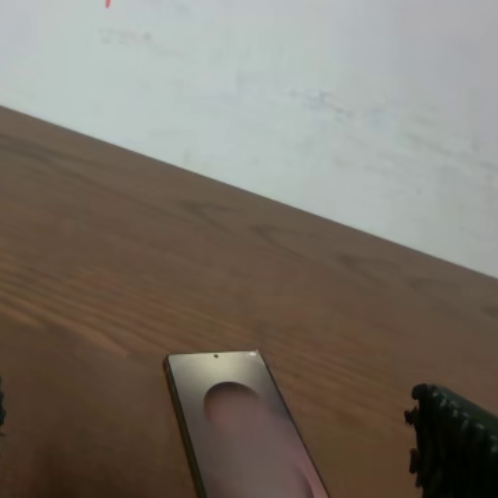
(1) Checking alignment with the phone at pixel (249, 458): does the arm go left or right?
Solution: right
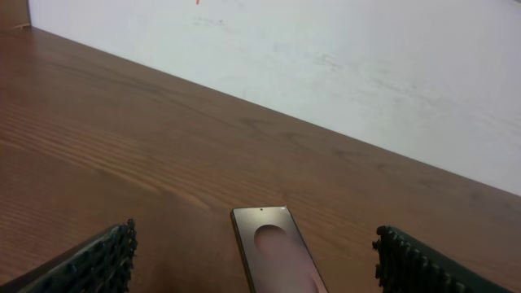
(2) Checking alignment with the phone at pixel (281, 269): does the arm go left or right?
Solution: right
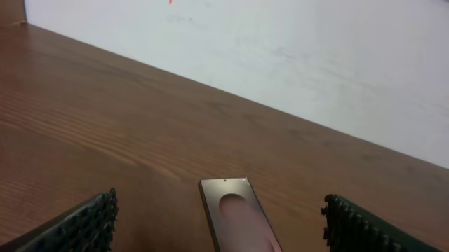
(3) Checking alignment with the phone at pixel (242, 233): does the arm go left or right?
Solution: right
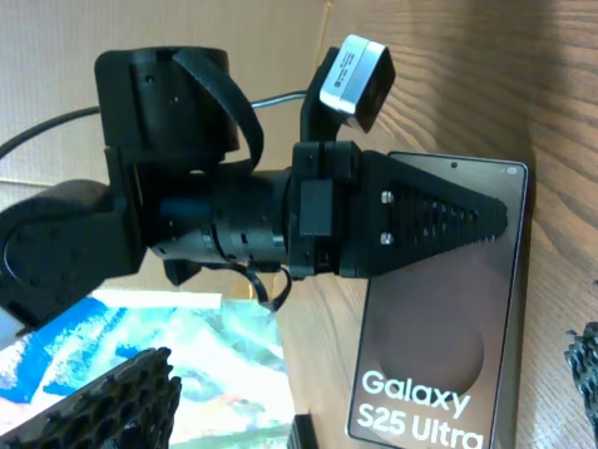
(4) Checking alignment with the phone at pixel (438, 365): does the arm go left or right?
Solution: right
